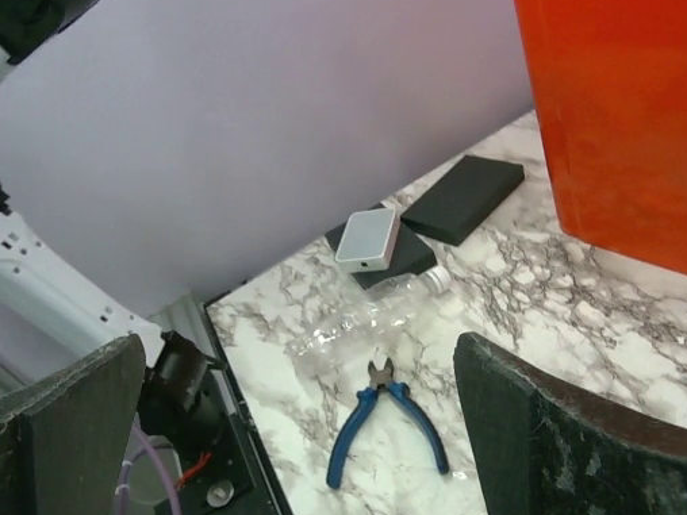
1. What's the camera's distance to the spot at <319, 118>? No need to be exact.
approximately 80 cm
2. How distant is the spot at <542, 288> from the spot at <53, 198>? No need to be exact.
approximately 63 cm
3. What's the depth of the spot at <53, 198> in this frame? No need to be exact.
approximately 69 cm
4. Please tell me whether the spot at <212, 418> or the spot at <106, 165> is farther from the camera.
the spot at <106, 165>
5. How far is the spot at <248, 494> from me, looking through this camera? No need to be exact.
approximately 54 cm
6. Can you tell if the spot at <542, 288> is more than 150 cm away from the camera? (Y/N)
N
